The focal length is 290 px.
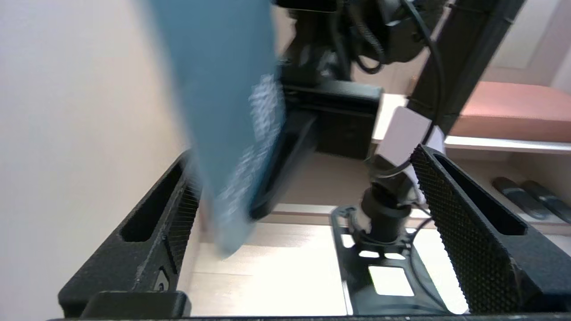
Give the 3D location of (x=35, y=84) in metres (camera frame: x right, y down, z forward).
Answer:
(-0.270, -0.084, 0.305)

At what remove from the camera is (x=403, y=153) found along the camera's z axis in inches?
16.32

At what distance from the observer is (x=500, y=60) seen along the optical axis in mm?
1315

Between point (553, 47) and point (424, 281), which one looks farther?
point (553, 47)

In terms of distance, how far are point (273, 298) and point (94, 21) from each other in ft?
2.785

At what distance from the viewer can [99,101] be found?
1.389 ft

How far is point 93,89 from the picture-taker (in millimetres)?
409

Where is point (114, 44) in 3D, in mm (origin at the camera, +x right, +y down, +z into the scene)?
(-281, -194, 466)

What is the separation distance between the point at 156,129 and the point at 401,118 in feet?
1.677

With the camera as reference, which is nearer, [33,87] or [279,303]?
[33,87]

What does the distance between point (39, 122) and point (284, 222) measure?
0.963 metres

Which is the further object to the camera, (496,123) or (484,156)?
(484,156)

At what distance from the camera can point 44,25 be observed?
31.9 centimetres

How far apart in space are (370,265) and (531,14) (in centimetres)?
142.0

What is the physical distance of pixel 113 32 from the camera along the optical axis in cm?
46.3

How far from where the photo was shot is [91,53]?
40.4 centimetres

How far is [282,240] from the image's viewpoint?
1.117 m
